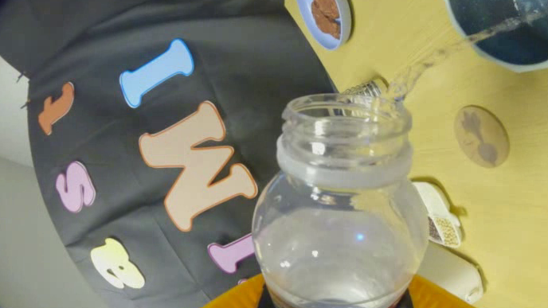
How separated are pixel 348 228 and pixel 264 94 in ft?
2.49

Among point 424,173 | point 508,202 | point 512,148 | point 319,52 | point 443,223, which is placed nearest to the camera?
point 512,148

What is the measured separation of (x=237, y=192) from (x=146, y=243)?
428 millimetres

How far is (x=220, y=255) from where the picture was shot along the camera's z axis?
2.604ft

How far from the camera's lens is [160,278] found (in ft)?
2.67

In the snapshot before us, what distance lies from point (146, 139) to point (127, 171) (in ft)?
0.49

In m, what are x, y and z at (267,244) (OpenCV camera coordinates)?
(-0.004, 0.037, 0.090)

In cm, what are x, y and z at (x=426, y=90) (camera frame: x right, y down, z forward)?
(20.2, -10.5, 30.4)

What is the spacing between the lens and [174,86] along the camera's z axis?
824 millimetres

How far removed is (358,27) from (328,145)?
0.43m

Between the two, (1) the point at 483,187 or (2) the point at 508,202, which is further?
(1) the point at 483,187

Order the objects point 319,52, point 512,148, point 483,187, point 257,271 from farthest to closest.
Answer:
point 257,271
point 319,52
point 483,187
point 512,148

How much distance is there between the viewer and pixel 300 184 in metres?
0.08

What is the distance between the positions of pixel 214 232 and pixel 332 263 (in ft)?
2.59

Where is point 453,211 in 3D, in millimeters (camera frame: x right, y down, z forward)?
(302, 112, 359)

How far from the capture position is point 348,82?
0.56 meters

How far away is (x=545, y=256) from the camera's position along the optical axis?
0.511 feet

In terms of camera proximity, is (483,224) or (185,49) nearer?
(483,224)

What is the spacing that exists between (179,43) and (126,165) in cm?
51.9

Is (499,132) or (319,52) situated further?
(319,52)

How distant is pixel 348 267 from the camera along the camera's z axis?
0.08 metres

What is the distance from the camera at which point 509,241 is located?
22.7 cm

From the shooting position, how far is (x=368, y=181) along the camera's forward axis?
7.1 centimetres
